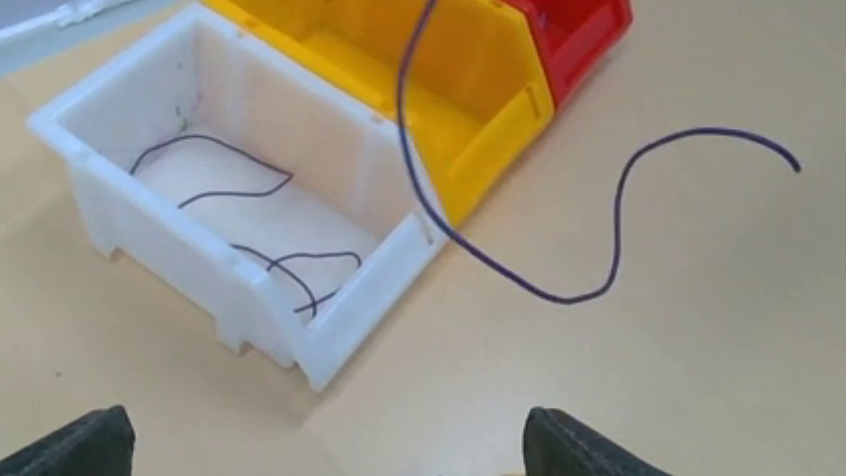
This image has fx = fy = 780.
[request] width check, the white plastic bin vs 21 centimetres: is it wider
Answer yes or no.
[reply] No.
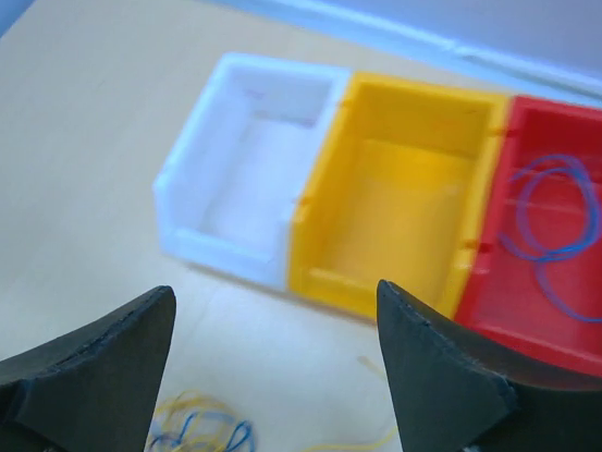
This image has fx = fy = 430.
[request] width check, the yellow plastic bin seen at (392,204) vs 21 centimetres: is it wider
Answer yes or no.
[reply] No.
